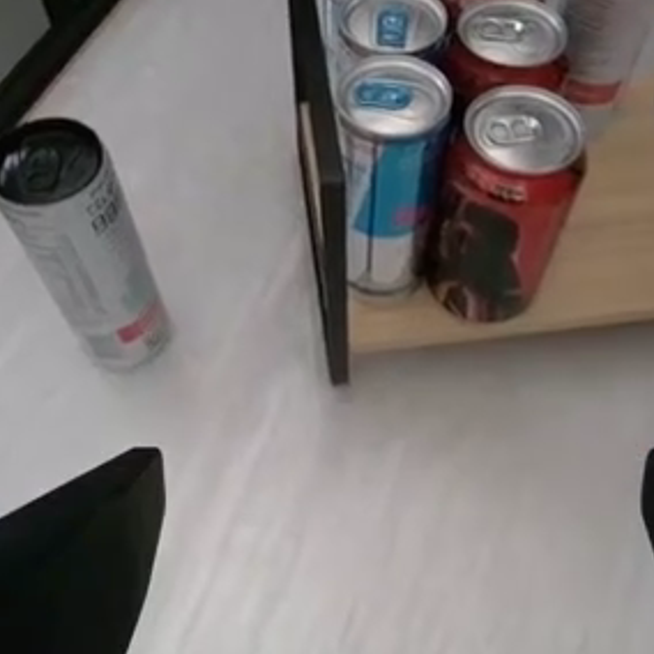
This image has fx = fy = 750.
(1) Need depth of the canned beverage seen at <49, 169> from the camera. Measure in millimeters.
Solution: 339 mm
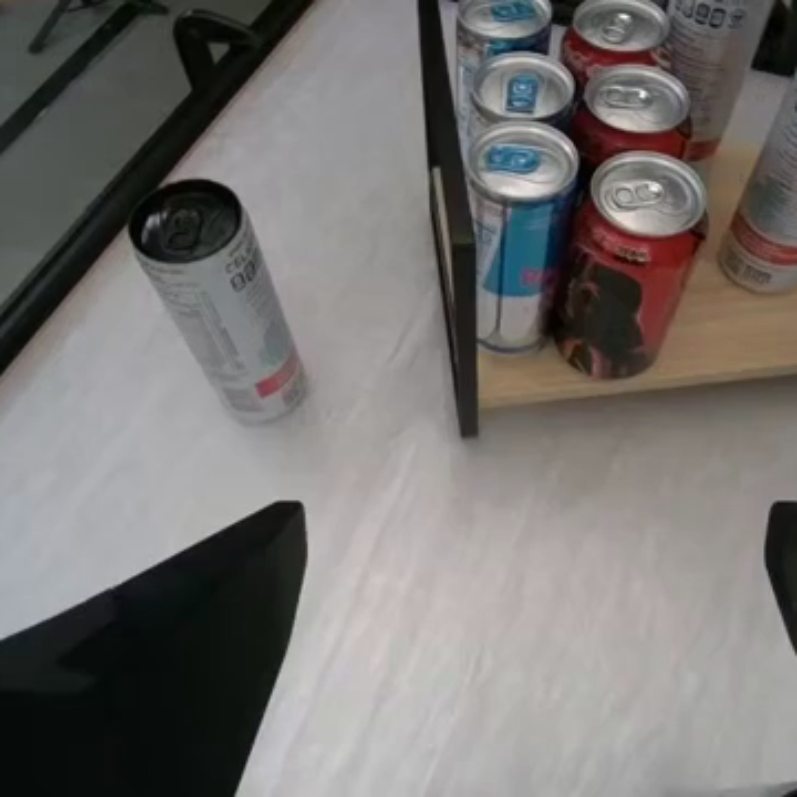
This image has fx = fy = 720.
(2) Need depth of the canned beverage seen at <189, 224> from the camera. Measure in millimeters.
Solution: 339 mm
